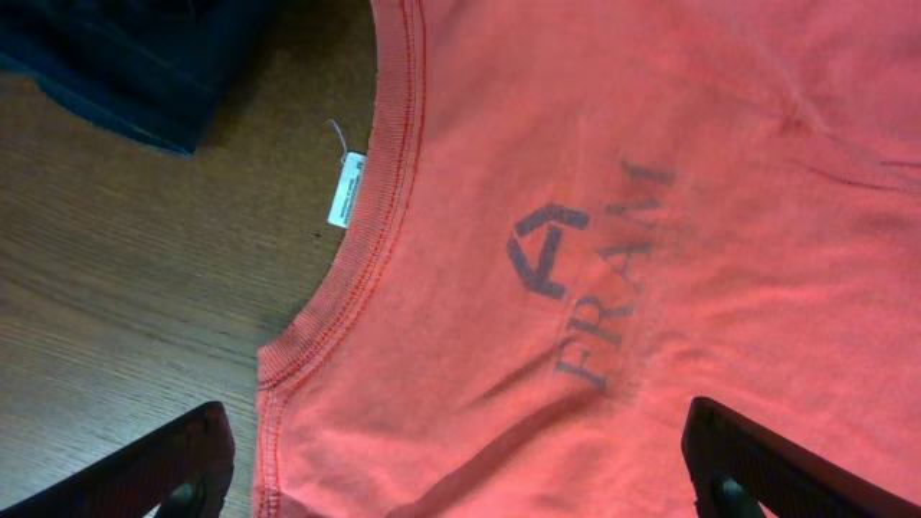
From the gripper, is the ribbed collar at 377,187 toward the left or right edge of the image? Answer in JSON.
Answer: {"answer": "left"}
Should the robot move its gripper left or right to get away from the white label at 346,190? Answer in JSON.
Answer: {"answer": "right"}
